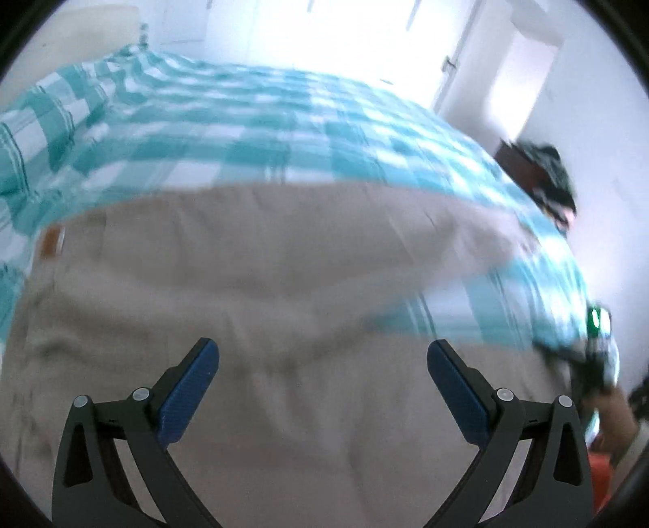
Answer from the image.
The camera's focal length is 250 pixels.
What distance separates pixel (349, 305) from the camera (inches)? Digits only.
9.3
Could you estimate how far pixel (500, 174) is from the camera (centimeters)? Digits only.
71.7
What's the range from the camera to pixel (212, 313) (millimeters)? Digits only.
187
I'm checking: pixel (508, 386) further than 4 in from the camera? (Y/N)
Y
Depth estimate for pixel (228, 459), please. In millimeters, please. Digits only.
126
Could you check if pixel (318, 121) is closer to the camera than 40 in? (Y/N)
Y
